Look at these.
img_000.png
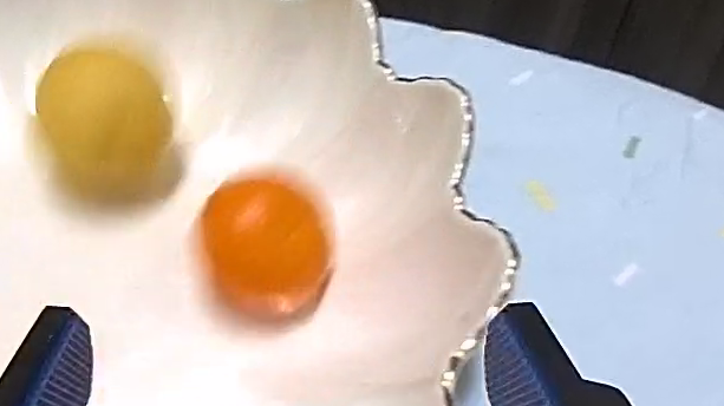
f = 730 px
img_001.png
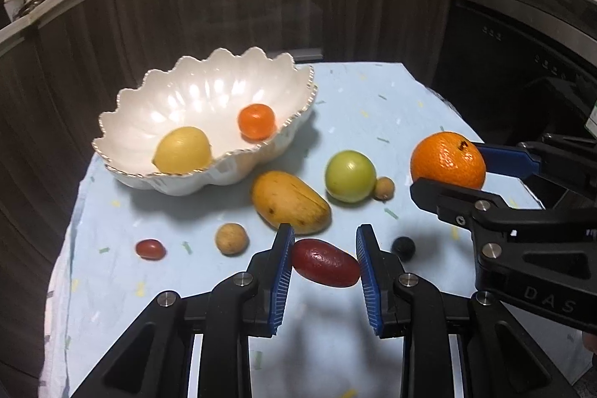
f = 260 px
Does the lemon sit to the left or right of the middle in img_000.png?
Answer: left
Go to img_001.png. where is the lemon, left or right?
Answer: left
